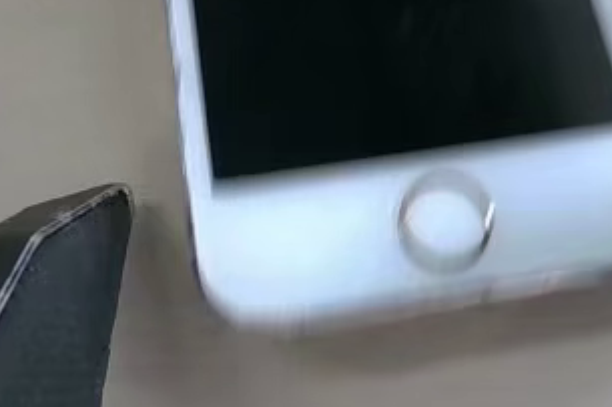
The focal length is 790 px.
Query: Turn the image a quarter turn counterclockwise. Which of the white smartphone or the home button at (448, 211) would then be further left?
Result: the white smartphone
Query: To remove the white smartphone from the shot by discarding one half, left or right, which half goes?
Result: right
